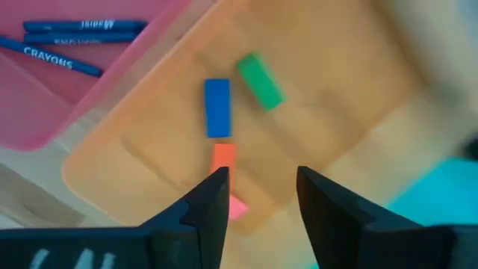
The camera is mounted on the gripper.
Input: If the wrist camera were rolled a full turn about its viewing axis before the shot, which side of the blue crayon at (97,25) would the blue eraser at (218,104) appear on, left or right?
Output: right
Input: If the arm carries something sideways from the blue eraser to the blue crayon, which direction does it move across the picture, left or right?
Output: left
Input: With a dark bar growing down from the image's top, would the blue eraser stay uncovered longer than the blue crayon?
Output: yes
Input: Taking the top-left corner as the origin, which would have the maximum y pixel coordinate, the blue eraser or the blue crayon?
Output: the blue eraser
